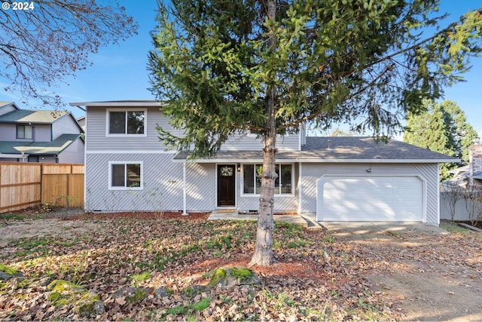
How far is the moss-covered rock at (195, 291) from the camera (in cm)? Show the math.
Edges: (182, 293), (206, 287)
Real span: about 36.4 cm
Span in the image = sqrt((206 - 182)^2 + (293 - 287)^2) = 25 px
Focal length: about 240 px
Depth = focal length * real span / span in the image = 240 * 36.4 / 25 = 349.4 cm
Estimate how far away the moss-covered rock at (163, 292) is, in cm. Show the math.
Edges: (153, 292), (172, 292)
Real span: about 28.5 cm
Span in the image = 172 - 153 = 19 px
Depth = focal length * real span / span in the image = 240 * 28.5 / 19 = 360.0 cm
